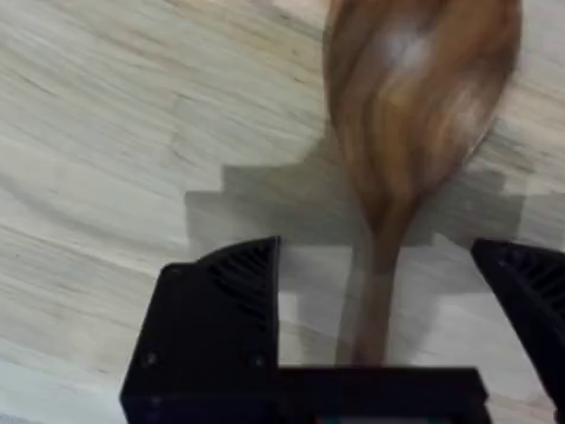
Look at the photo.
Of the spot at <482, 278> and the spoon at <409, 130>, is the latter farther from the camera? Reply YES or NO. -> NO
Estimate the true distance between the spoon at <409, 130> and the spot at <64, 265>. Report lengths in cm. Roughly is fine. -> about 17 cm
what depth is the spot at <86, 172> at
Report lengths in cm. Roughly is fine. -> about 19 cm
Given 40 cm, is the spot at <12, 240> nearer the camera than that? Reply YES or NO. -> YES
